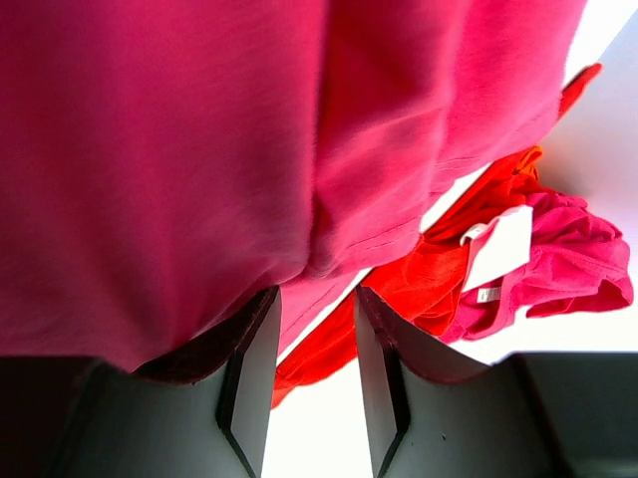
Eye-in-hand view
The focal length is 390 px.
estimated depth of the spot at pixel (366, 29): 0.090 metres
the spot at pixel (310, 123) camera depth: 0.101 metres
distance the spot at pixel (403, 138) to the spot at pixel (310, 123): 0.032 metres
